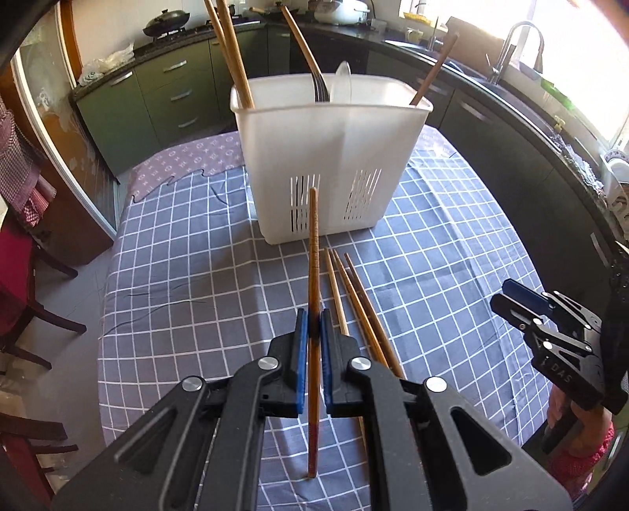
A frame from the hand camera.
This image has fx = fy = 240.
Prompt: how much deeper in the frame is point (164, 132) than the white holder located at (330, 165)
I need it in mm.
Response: 1071

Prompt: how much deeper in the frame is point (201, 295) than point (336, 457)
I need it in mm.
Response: 69

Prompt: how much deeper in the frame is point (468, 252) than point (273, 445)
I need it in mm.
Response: 108

